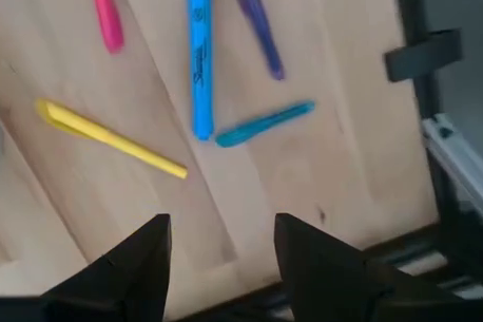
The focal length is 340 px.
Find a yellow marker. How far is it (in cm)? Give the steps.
Location: (59, 116)
Edges: (37, 105), (181, 178)
Size in the image = sqrt((181 - 37)^2 + (178 - 105)^2) = 161 px
True size ≈ 13.5 cm
Depth = focal length * true size / size in the image = 340 * 13.5 / 161 = 28.5 cm
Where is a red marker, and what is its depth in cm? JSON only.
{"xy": [105, 8], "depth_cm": 25.5}
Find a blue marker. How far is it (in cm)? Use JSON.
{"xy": [199, 0], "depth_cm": 24.8}
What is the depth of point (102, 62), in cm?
27.4
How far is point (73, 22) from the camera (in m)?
0.264
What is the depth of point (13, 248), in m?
0.321
